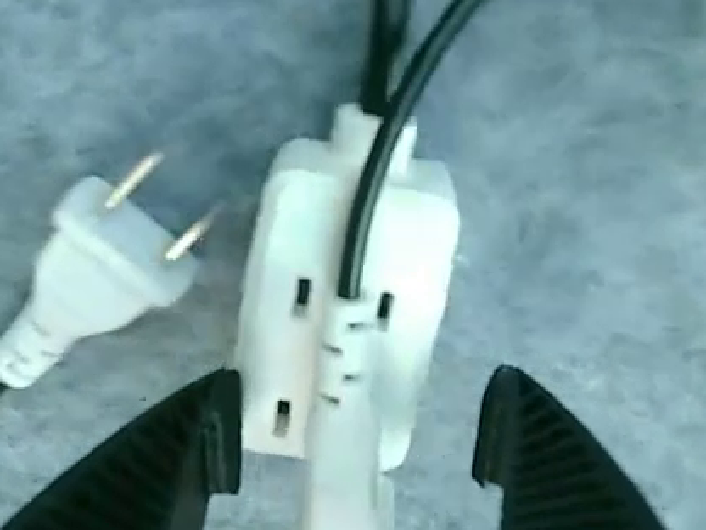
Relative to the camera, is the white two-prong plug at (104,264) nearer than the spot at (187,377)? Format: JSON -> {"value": true}
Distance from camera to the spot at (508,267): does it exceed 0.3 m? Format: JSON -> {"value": false}
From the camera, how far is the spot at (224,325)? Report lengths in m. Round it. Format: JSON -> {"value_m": 0.14}
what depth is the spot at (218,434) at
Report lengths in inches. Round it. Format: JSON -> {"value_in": 4}
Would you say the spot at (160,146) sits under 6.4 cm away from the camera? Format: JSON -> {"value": false}
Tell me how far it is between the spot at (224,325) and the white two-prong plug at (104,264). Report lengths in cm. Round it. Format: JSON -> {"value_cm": 3}
